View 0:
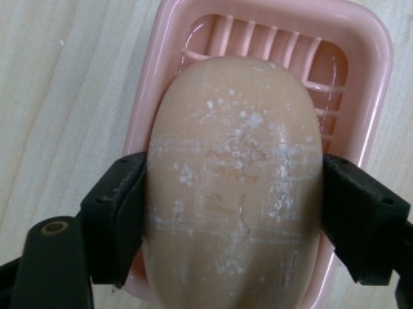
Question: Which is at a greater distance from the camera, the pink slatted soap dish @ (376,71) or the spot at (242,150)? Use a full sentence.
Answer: When the pink slatted soap dish @ (376,71) and the spot at (242,150) are compared by camera distance, the farther is the pink slatted soap dish @ (376,71).

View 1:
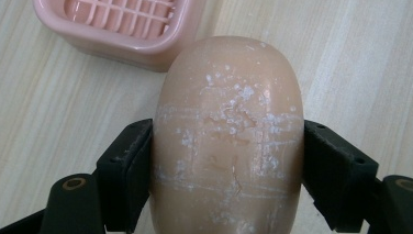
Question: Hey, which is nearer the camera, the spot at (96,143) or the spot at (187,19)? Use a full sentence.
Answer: From the camera's viewpoint, the closer of the spot at (96,143) and the spot at (187,19) is the spot at (187,19).

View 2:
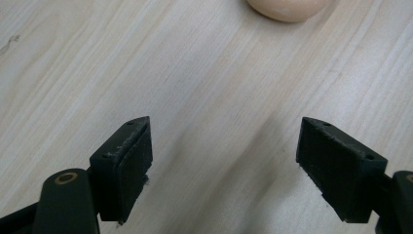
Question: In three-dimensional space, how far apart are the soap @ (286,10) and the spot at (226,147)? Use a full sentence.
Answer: The soap @ (286,10) and the spot at (226,147) are 82 mm apart.

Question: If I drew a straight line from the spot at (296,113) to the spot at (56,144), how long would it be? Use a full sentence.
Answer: The estimated distance from the spot at (56,144) to the spot at (296,113) is 144 mm.

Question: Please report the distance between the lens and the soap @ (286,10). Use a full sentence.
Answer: In camera coordinates, the soap @ (286,10) has a depth of 114 mm.

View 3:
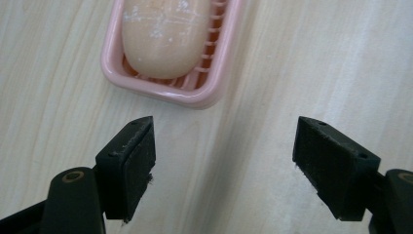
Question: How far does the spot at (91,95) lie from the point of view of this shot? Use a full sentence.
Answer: The estimated depth of the spot at (91,95) from the camera is 179 mm.

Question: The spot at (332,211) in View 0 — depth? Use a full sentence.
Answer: The distance between the lens and the spot at (332,211) in View 0 is 83 mm.

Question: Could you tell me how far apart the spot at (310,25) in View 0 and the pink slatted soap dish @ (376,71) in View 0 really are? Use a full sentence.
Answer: The spot at (310,25) in View 0 and the pink slatted soap dish @ (376,71) in View 0 are 28 mm apart.

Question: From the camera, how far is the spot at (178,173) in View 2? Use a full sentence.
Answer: Looking through the camera, the spot at (178,173) in View 2 is about 121 mm away.

